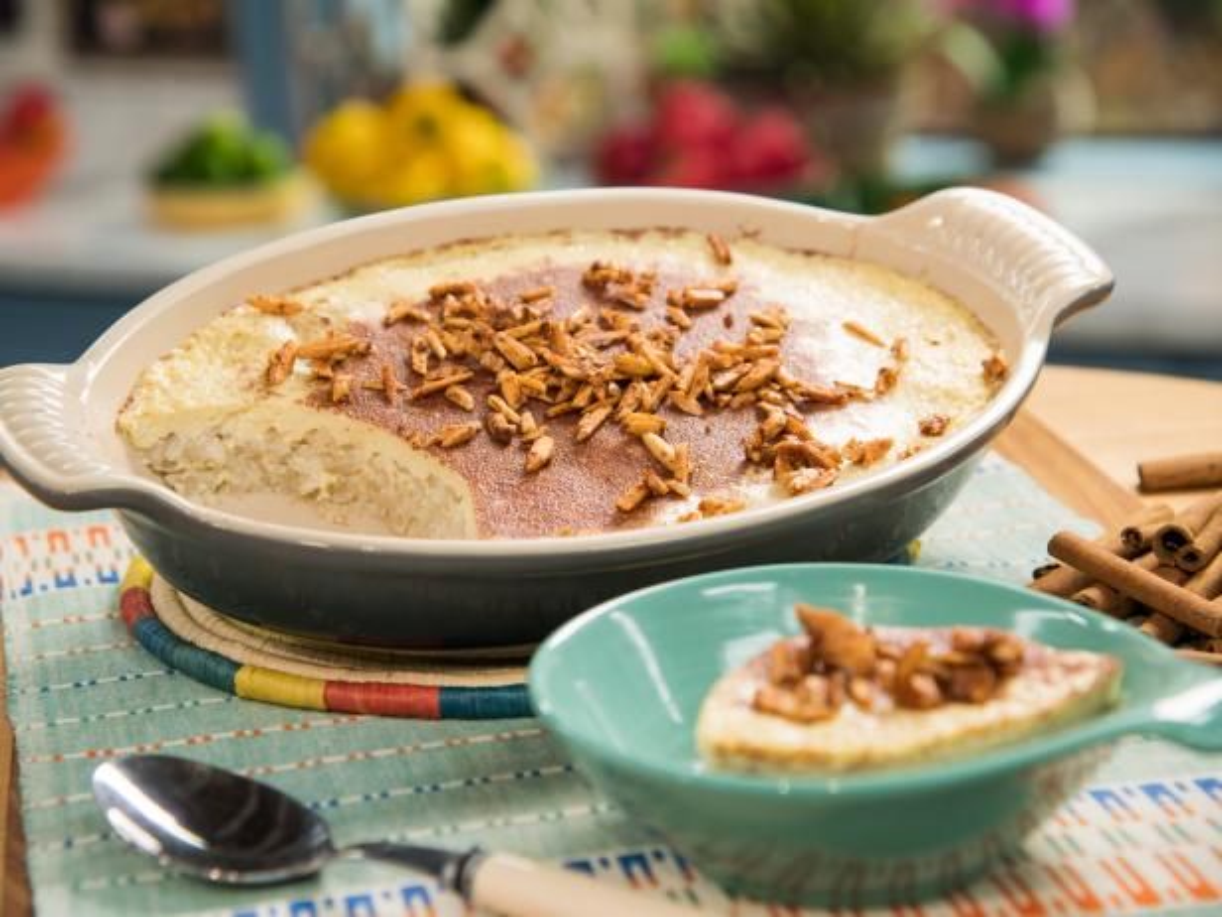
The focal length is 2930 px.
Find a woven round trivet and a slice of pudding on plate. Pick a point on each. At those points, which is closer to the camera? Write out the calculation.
Woven round trivet: pixel (314, 661), depth ~ 82.4 cm
Slice of pudding on plate: pixel (895, 695), depth ~ 69.0 cm
Compare the depths: 69.0 < 82.4
Answer: slice of pudding on plate
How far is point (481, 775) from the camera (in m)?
0.769
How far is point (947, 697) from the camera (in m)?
0.690
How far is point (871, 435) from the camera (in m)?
0.870
